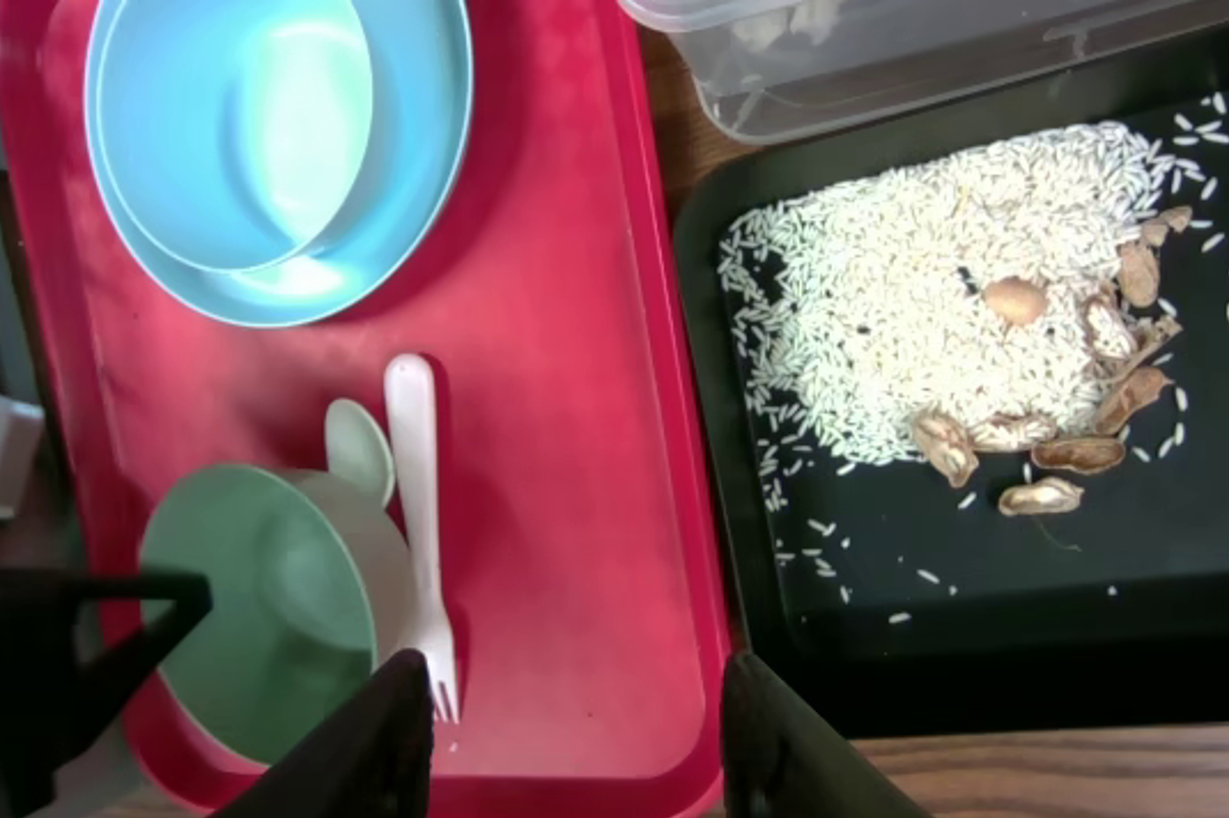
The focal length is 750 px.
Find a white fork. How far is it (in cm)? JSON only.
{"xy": [410, 371], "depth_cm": 30.5}
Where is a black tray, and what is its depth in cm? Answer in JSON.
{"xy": [1032, 653], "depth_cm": 25.1}
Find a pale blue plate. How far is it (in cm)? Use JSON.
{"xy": [288, 295], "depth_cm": 31.6}
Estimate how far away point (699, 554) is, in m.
0.273
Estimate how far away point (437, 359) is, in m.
0.307
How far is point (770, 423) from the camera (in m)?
0.270
